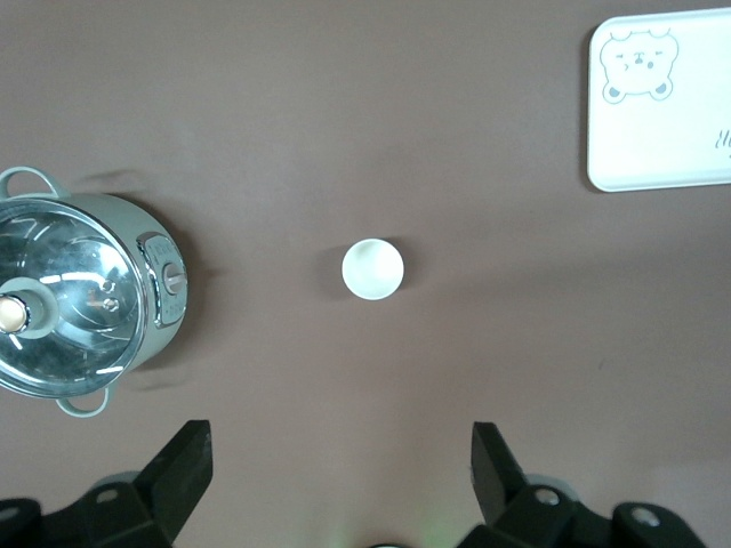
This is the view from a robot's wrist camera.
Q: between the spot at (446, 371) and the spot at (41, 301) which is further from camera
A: the spot at (446, 371)
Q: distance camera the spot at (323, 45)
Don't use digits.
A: five hundred eighty-four millimetres
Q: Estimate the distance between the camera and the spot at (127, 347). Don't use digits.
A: five hundred forty-two millimetres
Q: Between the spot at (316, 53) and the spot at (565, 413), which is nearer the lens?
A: the spot at (316, 53)
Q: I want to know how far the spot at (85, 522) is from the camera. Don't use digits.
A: ninety-six millimetres
